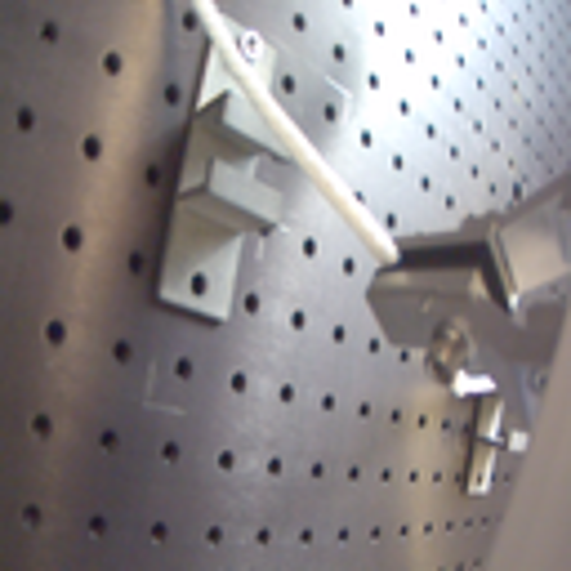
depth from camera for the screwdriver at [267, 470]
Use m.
not in view
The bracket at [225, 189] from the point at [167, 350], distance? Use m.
0.050 metres
